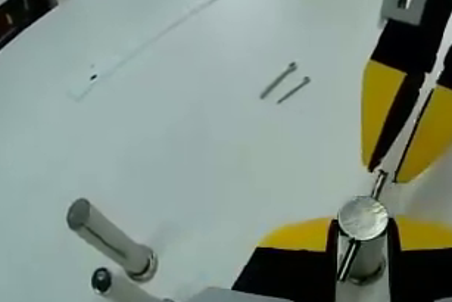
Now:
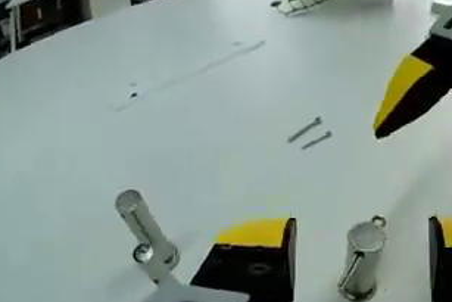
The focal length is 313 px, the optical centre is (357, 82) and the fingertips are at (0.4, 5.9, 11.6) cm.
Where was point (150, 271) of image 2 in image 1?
[116, 297]
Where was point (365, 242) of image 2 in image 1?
[361, 225]
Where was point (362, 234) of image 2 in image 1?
[357, 215]
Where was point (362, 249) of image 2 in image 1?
[359, 237]
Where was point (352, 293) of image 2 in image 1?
[357, 277]
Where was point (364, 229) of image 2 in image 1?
[358, 207]
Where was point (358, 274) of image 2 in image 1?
[360, 260]
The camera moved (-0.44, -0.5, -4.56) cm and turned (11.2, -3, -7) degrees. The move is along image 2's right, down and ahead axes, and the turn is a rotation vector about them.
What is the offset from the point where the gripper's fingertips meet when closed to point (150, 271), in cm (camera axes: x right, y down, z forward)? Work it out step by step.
Same point in image 1: (116, 297)
Lens distortion: too large to triangulate
Estimated depth ≈ 11.3 cm
Right of the camera ≈ -10.7 cm
Down from the camera ≈ 9.8 cm
From the fingertips = (right, down, depth) - fingertips = (-10.7, 9.8, 11.3) - (0.4, 5.9, 11.6) = (-11.1, 3.9, -0.3) cm
Is that point where the fingertips would close? no
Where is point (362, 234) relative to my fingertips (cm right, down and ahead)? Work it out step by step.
Same point in image 1: (357, 215)
Lens distortion: too large to triangulate
Estimated depth ≈ 14.7 cm
Right of the camera ≈ 0.3 cm
Down from the camera ≈ 7.8 cm
From the fingertips = (right, down, depth) - fingertips = (0.3, 7.8, 14.7) - (0.4, 5.9, 11.6) = (-0.1, 1.9, 3.1) cm
Is that point where the fingertips would close? no
